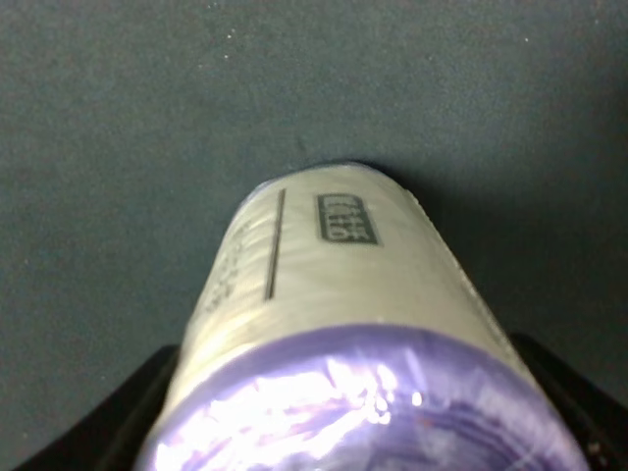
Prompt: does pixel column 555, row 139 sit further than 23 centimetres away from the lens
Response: No

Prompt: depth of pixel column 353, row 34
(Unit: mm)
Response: 158 millimetres, roughly.

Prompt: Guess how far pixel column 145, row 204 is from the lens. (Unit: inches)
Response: About 6.9 inches.

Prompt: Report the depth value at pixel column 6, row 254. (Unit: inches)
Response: Its depth is about 7.1 inches.

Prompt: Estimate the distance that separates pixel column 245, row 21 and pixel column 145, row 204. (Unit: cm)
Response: Looks like 6.0 centimetres.

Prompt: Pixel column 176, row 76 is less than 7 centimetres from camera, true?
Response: No

